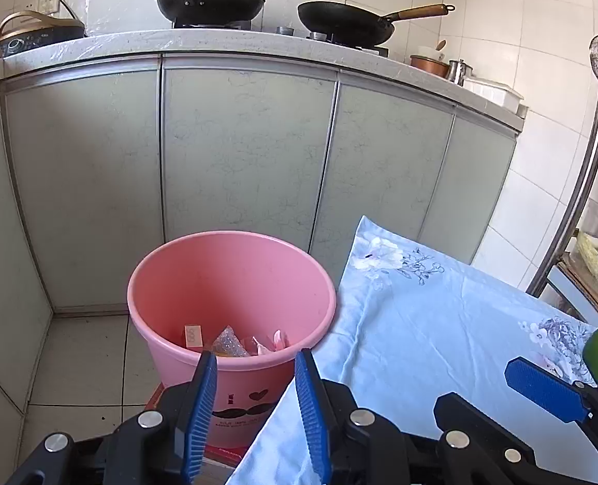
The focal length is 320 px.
camera proximity the surface at x=196, y=297 vs the floor @ x=85, y=358	surface at x=196, y=297
camera proximity the surface at x=157, y=172 vs the surface at x=78, y=78	surface at x=78, y=78
camera proximity the surface at x=191, y=123 vs the surface at x=169, y=296	surface at x=169, y=296
camera proximity the surface at x=254, y=147 vs the surface at x=256, y=304	surface at x=256, y=304
the floor @ x=85, y=358 distance from the surface at x=256, y=304 (inches)	23.6
3D distance between the surface at x=191, y=123 and the surface at x=78, y=78 (inches)	11.0
the surface at x=196, y=297 / the surface at x=254, y=147 distance (inches)	16.4
